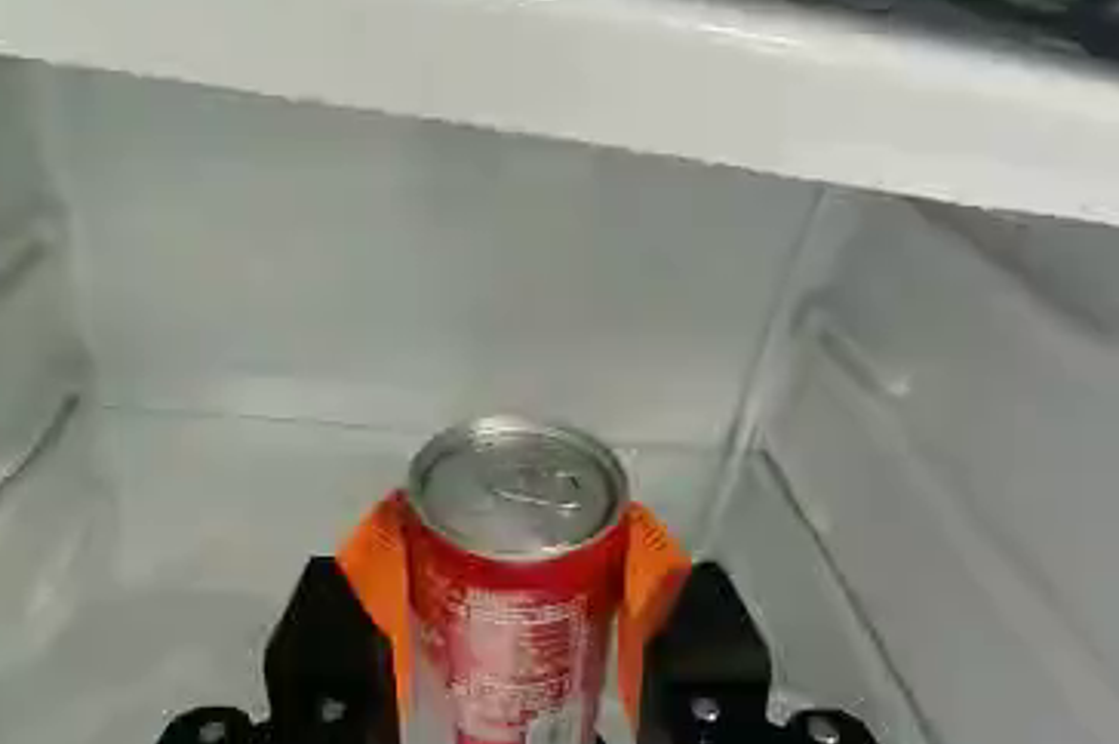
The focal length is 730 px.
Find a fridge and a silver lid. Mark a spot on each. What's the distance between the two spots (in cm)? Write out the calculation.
Fridge: pixel (102, 102), depth ≈ 32.5 cm
Silver lid: pixel (511, 487), depth ≈ 18.2 cm
Offset across the image ≈ 24.2 cm
Depth offset = 32.5 - 18.2 = 14.3 cm
Distance = √(offset across the image² + depth offset²) = √(24.2² + 14.3²) = 28.1 cm
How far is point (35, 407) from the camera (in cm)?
33.3
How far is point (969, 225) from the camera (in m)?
0.295
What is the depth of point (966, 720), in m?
0.270
